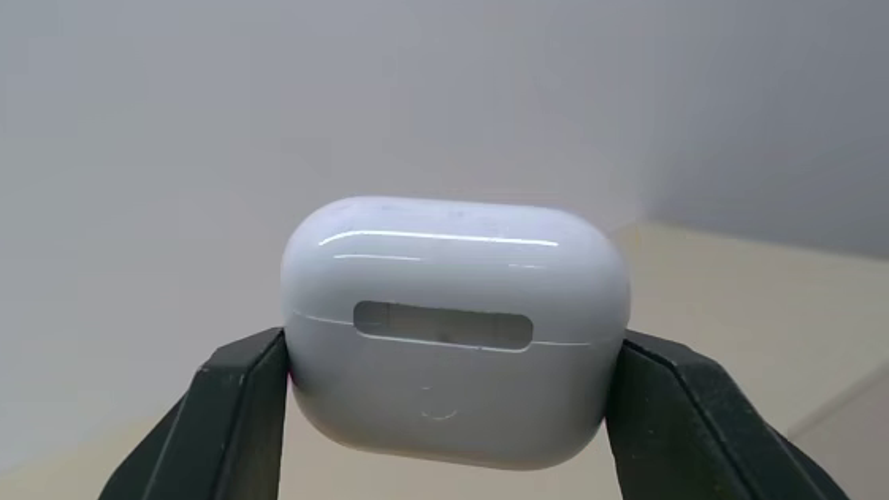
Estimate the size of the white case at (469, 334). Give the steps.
Actual span ≈ 4.7 cm
Edges: (286, 322), (620, 344)
Apparent span = √((620 - 286)² + (344 - 322)²) = 335 px
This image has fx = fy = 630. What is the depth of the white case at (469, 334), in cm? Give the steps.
Distance = focal length · actual span / apparent span = 630 · 4.7 / 335 = 8.8 cm
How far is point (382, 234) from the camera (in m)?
0.086
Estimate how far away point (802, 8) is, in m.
0.869
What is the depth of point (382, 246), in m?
0.086
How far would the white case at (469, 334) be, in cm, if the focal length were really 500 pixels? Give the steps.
Distance = focal length · actual span / apparent span = 500 · 4.7 / 335 = 7.0 cm
